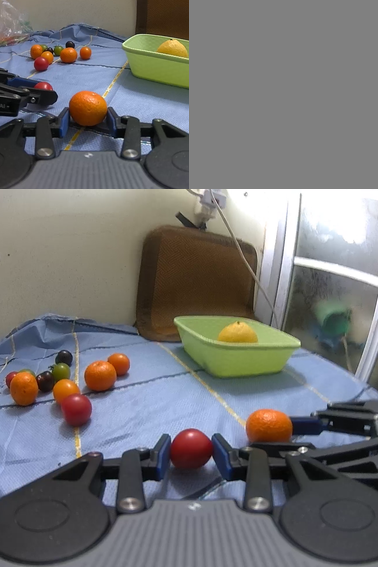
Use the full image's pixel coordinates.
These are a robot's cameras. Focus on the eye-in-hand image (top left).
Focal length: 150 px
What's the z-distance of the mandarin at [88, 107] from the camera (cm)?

12.5

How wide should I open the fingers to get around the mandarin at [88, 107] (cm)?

3.5

